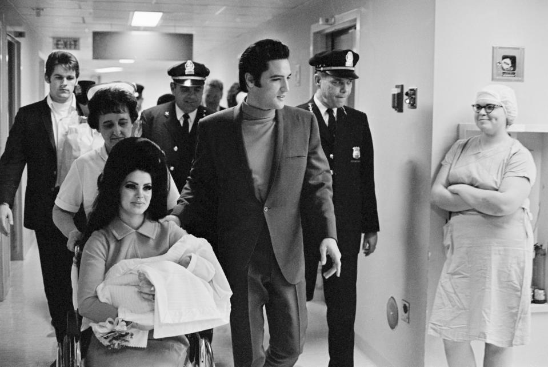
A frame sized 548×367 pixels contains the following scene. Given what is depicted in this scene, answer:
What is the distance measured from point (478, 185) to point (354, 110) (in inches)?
31.6

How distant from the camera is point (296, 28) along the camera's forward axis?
6.56 m

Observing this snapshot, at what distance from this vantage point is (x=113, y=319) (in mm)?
2387

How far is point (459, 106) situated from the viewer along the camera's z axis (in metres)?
3.82

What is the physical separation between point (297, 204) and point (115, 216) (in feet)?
2.54

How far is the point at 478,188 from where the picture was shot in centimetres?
355

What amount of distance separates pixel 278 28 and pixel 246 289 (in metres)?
4.76

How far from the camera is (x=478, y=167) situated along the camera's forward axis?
3.59 m

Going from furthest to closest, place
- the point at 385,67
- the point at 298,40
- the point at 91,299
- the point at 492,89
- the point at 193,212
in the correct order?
the point at 298,40
the point at 385,67
the point at 492,89
the point at 193,212
the point at 91,299

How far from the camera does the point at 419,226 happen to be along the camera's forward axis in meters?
3.96

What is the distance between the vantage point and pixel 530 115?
3.96m

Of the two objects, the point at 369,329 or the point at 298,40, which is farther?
the point at 298,40

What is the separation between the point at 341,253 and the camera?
12.9 ft

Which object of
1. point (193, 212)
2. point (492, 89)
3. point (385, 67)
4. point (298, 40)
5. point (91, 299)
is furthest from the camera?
point (298, 40)

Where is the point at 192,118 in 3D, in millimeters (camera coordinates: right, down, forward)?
(-506, -405, 4480)

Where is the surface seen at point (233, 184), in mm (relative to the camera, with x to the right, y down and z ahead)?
(-166, 6, 2957)

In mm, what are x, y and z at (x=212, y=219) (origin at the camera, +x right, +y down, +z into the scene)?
(-264, 155, 3102)

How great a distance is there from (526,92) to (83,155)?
2376 millimetres

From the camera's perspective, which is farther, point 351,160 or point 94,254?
point 351,160

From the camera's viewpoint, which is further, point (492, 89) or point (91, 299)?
point (492, 89)

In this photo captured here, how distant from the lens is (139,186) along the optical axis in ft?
8.54

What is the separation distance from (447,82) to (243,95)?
429 cm

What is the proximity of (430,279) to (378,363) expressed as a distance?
0.93 m
